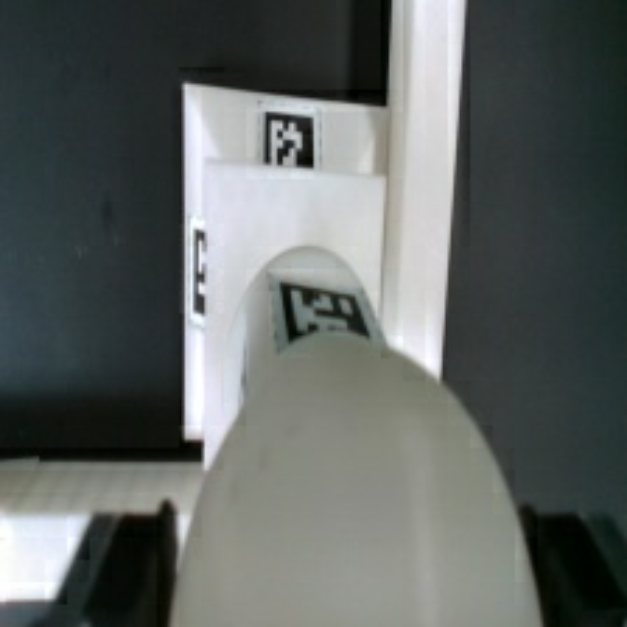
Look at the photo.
1. What's the depth of pixel (146, 172) in this frame? Answer in cm. Just the number.
18.8
2. Determine whether pixel (113, 272) or pixel (583, 295) is closer to the camera.
pixel (113, 272)
3. How far away does pixel (477, 359) sit from the point where this was shot? Answer in cm. Just the number.
21.7
4. Is pixel (340, 127) at less than 8 centimetres from the camera? True or false?
False
5. Depth-wise, pixel (480, 401) or pixel (6, 552): which comes first?
pixel (6, 552)
